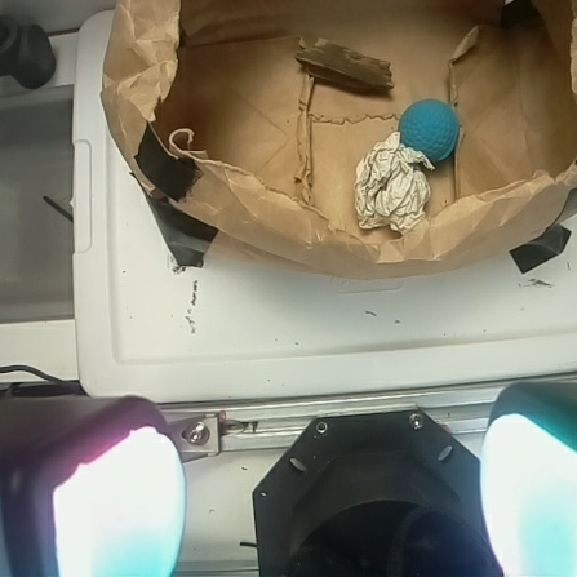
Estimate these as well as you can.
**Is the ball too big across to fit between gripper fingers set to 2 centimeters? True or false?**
true

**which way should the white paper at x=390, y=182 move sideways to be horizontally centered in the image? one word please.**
left

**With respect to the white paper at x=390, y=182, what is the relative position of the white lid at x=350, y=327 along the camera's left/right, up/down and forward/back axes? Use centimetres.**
2.3 centimeters left, 9.2 centimeters down, 2.1 centimeters forward

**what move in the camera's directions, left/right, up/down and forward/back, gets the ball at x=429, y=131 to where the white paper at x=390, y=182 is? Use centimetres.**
2.4 centimeters left, 3.2 centimeters down, 0.2 centimeters forward

